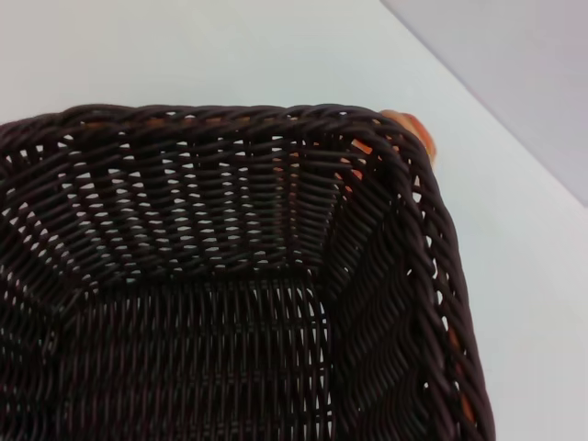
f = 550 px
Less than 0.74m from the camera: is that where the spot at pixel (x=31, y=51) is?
Yes.

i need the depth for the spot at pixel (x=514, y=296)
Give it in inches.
Approximately 15in.

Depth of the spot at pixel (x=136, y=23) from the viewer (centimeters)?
Depth: 46cm.

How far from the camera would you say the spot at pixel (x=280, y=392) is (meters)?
Around 0.30m.

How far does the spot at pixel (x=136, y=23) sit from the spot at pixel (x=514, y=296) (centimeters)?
36cm or so.

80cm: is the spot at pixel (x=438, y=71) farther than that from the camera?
No.

